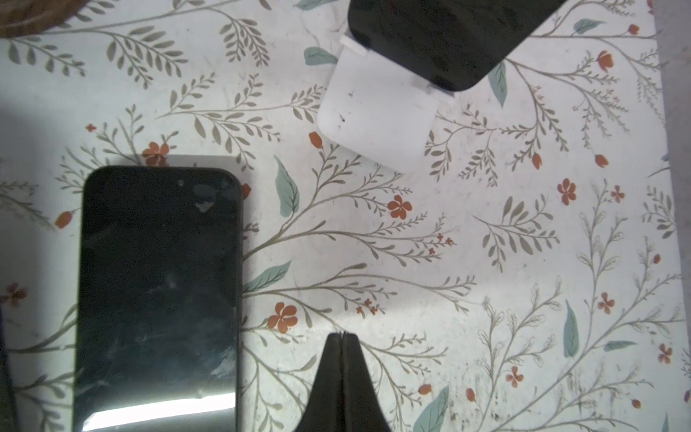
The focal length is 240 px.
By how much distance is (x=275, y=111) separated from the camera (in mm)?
141

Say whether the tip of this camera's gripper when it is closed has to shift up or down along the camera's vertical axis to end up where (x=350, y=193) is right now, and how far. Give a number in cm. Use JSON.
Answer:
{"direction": "up", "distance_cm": 6.0}

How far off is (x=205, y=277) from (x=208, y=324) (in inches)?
0.85

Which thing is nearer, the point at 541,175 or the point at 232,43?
the point at 232,43

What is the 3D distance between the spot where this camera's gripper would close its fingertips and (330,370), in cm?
2.3

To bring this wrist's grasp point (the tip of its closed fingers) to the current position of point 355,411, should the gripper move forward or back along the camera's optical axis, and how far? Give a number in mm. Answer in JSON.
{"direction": "back", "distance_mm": 35}

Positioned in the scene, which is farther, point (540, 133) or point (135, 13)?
point (540, 133)

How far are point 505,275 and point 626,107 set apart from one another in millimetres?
164

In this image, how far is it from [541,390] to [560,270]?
75 mm

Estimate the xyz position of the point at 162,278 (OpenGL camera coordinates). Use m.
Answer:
(-0.087, -0.031, -0.116)

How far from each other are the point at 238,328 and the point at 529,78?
243 millimetres

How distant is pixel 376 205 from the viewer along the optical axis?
0.15 meters

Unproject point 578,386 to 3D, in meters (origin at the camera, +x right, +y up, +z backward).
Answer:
(0.160, -0.113, -0.164)

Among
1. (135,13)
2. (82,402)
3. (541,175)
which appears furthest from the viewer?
(541,175)

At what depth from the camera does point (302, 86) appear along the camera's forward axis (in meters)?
0.14

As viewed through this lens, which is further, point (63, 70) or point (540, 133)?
point (540, 133)

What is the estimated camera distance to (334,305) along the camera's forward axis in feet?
0.46

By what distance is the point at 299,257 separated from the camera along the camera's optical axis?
13.7 centimetres

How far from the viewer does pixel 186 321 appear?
0.383 feet

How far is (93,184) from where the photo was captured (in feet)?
0.37

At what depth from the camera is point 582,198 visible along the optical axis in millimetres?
175

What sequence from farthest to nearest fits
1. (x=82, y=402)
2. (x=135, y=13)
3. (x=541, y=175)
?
(x=541, y=175) > (x=135, y=13) > (x=82, y=402)

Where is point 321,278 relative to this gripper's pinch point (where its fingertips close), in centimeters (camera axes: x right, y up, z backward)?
(-1.2, 1.3, -4.5)

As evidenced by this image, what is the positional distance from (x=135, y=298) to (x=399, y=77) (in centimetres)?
17.9

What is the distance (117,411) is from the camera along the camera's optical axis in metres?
0.11

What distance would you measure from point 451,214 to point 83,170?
0.675 feet

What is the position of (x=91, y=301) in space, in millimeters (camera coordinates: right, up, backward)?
(-116, -40, -110)
